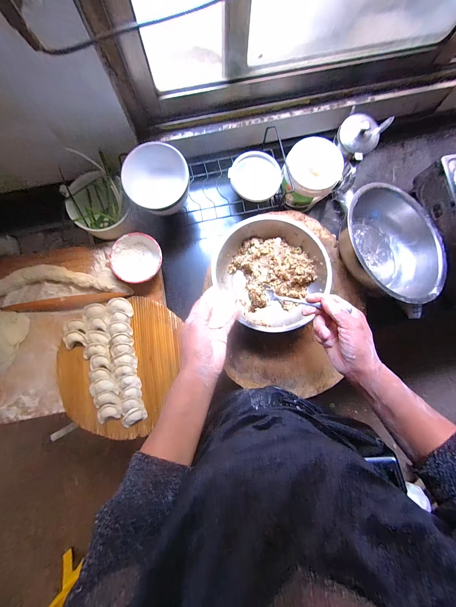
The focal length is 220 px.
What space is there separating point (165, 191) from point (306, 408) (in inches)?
20.80

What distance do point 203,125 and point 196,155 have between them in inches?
2.59

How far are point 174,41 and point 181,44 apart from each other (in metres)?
0.02

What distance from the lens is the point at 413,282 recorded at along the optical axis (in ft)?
1.76

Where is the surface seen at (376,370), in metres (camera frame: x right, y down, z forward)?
(0.204, 0.093, 0.307)

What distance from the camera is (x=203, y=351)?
31.5 centimetres

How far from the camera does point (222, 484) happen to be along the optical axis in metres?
0.23

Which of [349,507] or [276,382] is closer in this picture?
[349,507]

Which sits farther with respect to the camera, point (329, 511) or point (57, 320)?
point (57, 320)

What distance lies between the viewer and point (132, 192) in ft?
1.55

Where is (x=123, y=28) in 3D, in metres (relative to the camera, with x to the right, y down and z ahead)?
(-0.164, -0.431, 0.350)

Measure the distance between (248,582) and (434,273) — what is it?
64.8 centimetres

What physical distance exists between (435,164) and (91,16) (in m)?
0.74

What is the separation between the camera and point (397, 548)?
167 mm

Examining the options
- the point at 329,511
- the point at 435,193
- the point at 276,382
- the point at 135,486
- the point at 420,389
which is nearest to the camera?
the point at 329,511

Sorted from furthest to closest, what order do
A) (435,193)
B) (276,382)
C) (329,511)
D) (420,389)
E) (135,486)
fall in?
1. (420,389)
2. (435,193)
3. (276,382)
4. (135,486)
5. (329,511)

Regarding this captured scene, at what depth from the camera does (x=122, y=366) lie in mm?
506

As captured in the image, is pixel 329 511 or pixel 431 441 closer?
pixel 329 511

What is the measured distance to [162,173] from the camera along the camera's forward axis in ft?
1.58

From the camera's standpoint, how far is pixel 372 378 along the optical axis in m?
0.31

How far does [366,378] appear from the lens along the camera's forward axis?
31.4cm

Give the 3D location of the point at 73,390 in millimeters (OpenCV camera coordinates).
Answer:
(-354, 201, 512)

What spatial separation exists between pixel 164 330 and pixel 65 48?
0.48 m
